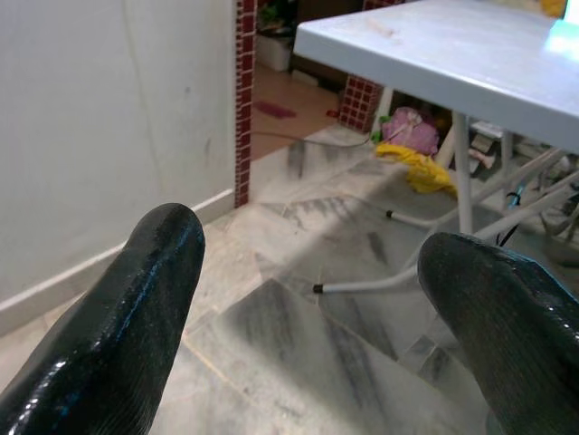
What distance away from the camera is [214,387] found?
844mm

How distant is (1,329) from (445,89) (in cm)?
105.4

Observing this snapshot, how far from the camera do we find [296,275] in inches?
44.11

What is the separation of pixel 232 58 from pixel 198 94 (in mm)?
137

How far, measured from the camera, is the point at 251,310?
100.5 centimetres

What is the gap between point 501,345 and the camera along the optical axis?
0.243 ft

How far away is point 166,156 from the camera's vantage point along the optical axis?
99.2cm

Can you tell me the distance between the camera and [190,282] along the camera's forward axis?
9.0cm

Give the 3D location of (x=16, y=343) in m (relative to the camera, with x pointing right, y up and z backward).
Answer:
(-0.651, -0.291, -0.864)

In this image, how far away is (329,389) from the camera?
87.1 cm

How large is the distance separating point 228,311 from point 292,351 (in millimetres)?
204

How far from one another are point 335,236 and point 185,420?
72.0 cm

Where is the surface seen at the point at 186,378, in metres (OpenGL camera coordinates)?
(-0.246, -0.366, -0.850)

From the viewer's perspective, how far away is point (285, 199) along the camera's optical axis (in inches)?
55.16

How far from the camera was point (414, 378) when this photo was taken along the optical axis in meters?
0.907

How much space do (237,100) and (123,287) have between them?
1.071 m

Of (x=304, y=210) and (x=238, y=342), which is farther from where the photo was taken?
(x=304, y=210)

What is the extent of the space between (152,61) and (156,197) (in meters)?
0.366

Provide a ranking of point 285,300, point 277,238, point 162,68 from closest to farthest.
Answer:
point 162,68 < point 285,300 < point 277,238

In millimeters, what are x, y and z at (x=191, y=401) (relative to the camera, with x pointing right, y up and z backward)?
(-226, -402, -817)

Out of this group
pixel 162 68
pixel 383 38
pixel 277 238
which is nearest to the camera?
pixel 383 38

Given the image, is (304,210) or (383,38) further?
(304,210)

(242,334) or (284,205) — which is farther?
(284,205)
